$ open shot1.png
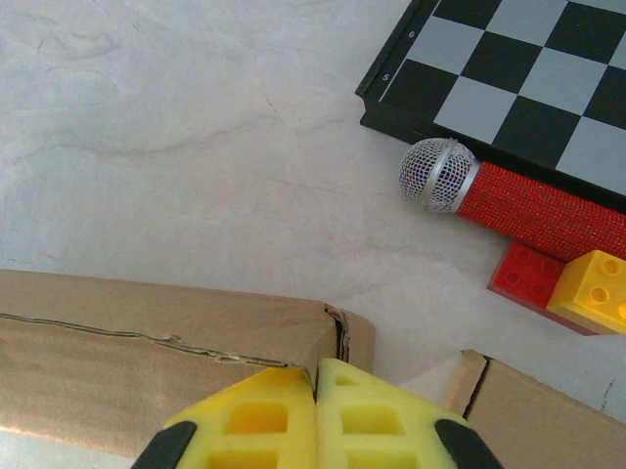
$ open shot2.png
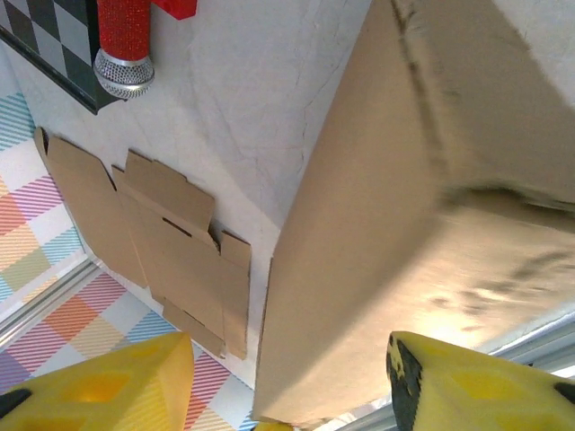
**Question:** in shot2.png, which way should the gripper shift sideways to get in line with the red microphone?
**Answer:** left

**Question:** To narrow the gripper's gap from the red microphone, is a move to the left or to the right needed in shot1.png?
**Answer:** right

